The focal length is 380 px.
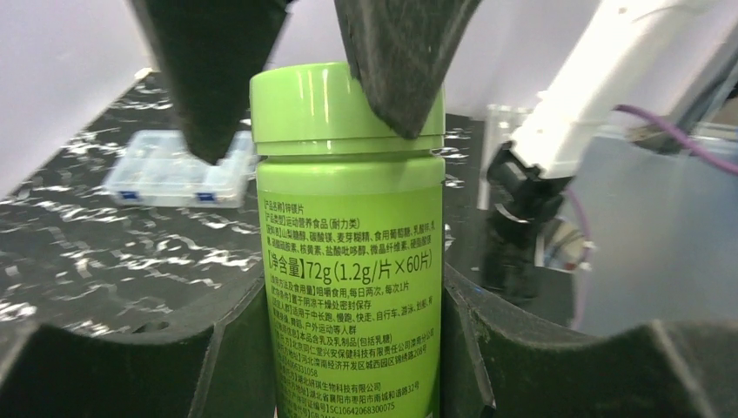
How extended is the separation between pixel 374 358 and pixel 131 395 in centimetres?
5.0

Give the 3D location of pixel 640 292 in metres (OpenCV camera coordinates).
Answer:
(0.353, 0.101, 0.473)

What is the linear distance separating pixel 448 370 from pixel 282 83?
87mm

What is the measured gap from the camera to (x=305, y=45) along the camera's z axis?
0.703 meters

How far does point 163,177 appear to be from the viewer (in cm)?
57.3

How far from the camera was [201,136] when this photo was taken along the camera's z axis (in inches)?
5.20

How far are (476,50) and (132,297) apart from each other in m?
0.644

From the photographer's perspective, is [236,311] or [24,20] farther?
[24,20]

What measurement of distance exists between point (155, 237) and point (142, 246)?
0.021 meters

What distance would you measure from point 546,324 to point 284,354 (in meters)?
0.063

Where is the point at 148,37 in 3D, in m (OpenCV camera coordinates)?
(-0.071, -0.059, 0.124)

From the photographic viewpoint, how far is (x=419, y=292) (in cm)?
9.0

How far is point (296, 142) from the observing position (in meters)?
0.079

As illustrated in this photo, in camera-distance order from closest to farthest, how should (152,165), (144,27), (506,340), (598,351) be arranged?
(598,351) → (506,340) → (144,27) → (152,165)

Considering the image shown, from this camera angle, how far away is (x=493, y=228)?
0.509 metres

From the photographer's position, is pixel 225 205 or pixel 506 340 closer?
pixel 506 340

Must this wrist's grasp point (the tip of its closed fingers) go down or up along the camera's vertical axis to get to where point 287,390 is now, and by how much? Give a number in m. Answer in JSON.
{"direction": "down", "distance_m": 0.029}

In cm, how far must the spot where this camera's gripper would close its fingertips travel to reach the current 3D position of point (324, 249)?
6.8

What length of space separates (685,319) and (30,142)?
3.297 feet

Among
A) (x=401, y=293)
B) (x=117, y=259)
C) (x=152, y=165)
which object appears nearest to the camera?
(x=401, y=293)

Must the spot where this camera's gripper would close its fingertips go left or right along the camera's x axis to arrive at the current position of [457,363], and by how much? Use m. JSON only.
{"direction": "right", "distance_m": 0.027}

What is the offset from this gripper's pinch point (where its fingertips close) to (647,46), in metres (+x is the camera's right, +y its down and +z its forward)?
(0.237, -0.154, 0.155)

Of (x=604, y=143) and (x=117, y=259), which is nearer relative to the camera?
(x=117, y=259)

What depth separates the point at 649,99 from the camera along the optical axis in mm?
625

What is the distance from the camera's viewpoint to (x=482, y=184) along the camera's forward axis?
598mm

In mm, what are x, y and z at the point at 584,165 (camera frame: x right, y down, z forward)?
(366, -77, 615)

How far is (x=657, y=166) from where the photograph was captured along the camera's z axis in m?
0.610
